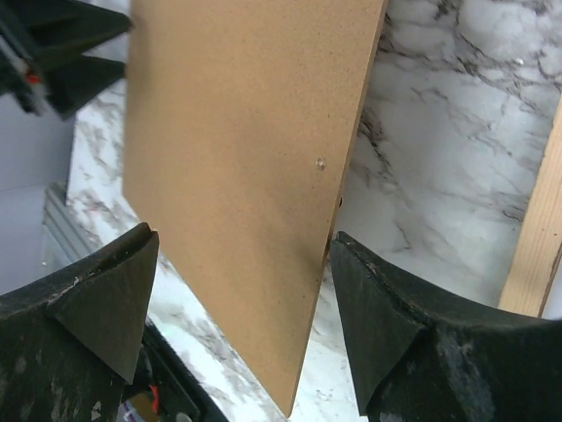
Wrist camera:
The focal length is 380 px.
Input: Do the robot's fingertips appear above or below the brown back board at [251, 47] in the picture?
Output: below
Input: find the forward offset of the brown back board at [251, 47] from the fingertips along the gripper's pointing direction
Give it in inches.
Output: 3.4 in
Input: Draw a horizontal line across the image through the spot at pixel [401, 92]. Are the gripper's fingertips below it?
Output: yes
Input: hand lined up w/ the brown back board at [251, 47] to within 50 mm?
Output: yes
